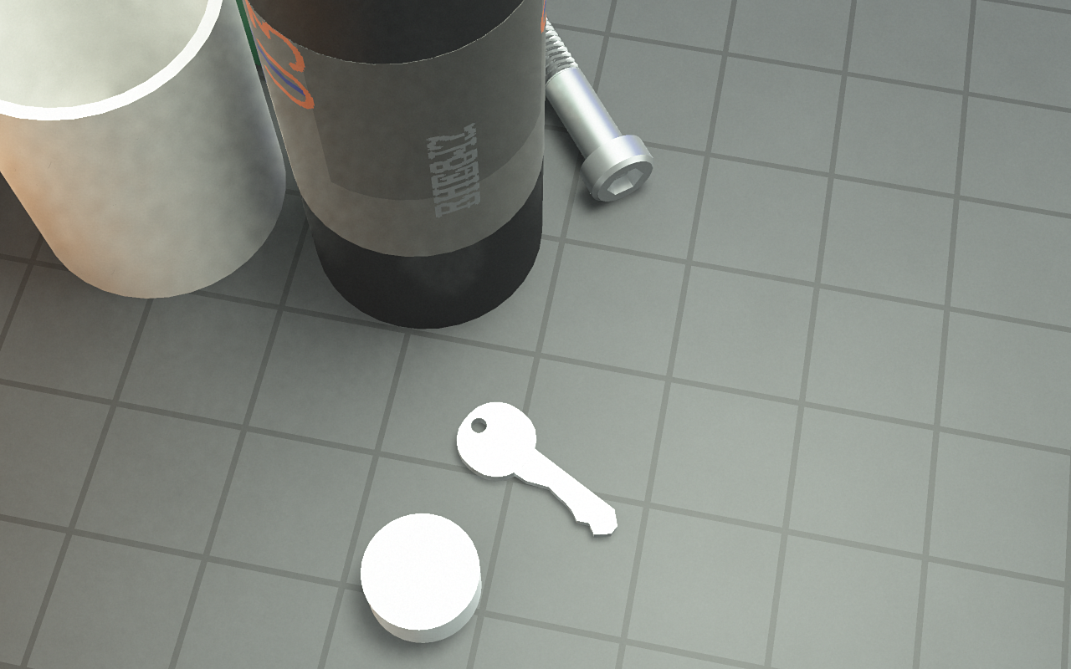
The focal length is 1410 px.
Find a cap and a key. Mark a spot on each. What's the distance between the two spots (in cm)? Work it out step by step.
Cap: pixel (422, 578), depth ~ 32.0 cm
Key: pixel (524, 462), depth ~ 34.2 cm
Offset in the image plane ~ 3.3 cm
Depth offset = 34.2 - 32.0 = 2.2 cm
Distance = sqrt(offset in the image plane**2 + depth offset**2) = sqrt(3.3**2 + 2.2**2) = 4.0 cm
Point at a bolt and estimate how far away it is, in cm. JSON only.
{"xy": [593, 128], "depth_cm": 36.8}
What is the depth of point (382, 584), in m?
0.319
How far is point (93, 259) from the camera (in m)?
0.347
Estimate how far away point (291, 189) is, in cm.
37.7
